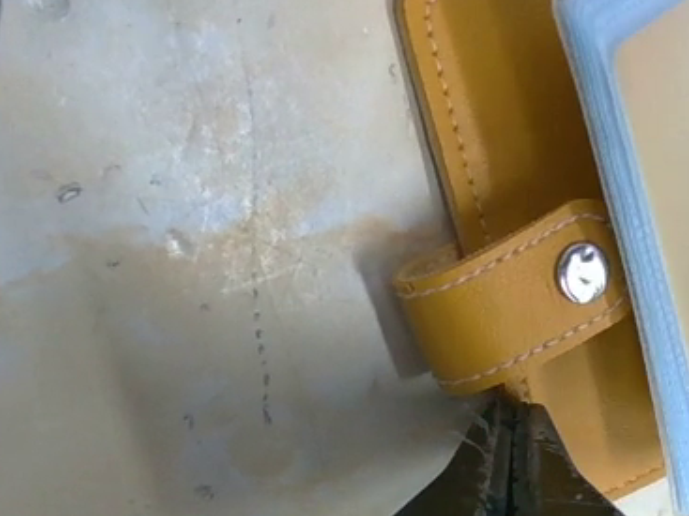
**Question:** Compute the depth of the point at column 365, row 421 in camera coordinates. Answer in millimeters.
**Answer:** 136 mm

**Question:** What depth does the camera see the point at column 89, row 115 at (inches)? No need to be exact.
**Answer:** 4 in

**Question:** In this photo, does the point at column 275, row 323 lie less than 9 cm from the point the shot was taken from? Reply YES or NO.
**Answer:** NO

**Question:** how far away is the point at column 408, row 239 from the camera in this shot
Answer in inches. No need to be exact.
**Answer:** 5 in

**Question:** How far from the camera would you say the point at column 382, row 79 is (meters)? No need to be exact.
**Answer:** 0.13 m

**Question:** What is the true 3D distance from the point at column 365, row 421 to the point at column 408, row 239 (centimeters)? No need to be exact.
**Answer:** 3 cm

